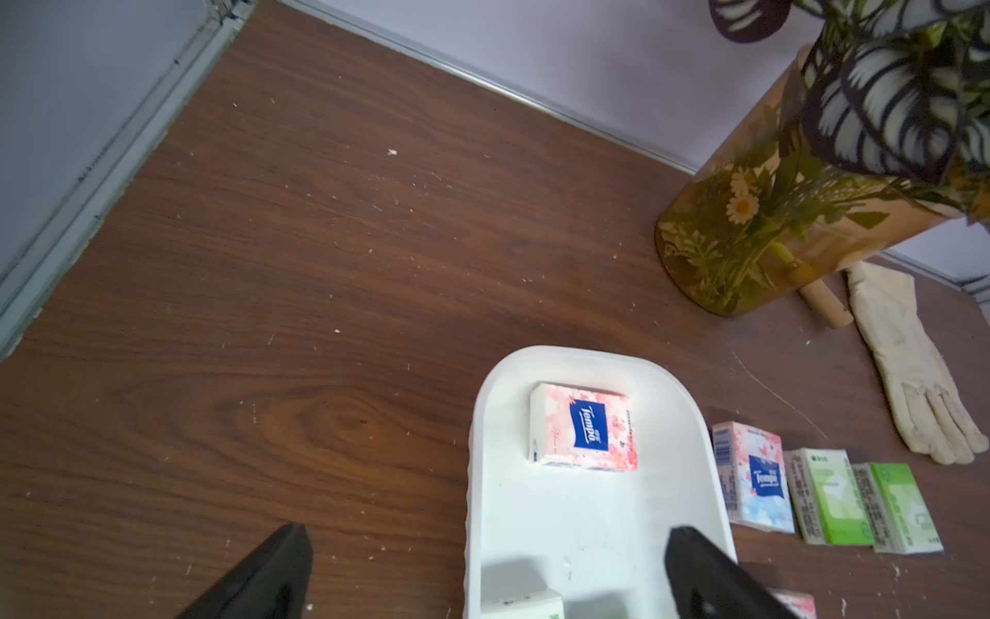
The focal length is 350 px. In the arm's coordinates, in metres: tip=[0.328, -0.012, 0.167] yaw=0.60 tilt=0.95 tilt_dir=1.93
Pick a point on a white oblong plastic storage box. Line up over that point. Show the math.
White oblong plastic storage box: at (568, 532)
Where the gripper would land: (422, 522)
Gap right in the image: about 0.102 m
Gap up in the image: about -0.007 m
Image right, in the arm's axes = (cos(yaw), sin(yaw)) = (cos(0.60), sin(0.60)) = (0.825, 0.565)
Image up, in the arm's axes = (-sin(yaw), cos(yaw)) = (-0.565, 0.825)
Move = gap right * image right + gap up * image up = 0.102 * (0.825, 0.565) + (-0.007) * (-0.565, 0.825) = (0.088, 0.052) m
Target = tip + move = (0.328, -0.012) + (0.088, 0.052) = (0.416, 0.040) m
Distance to move = sqrt(0.088^2 + 0.052^2) = 0.102 m
Lined up before the move (within 0.02 m)? 0.102 >= 0.02, so no
